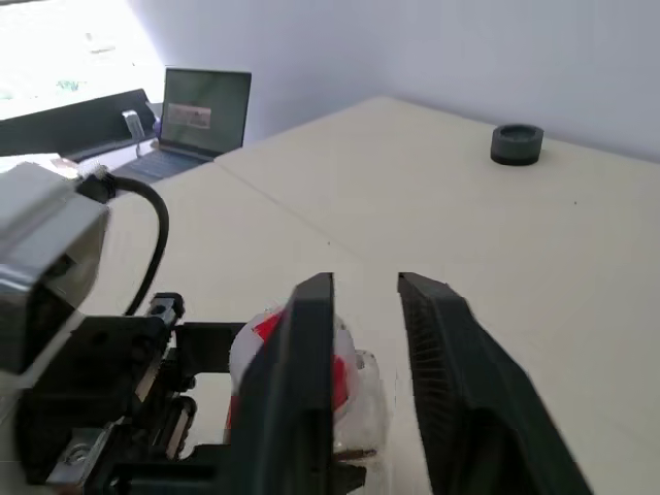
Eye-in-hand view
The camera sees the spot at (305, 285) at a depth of 9.3cm.
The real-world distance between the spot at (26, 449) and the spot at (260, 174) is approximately 55.9cm.
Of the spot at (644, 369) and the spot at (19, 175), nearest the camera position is the spot at (19, 175).
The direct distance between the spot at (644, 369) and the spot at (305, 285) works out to 31.8cm.
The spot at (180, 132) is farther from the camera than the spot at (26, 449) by 92.0cm.
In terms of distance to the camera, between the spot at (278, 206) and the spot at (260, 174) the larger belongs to the spot at (260, 174).
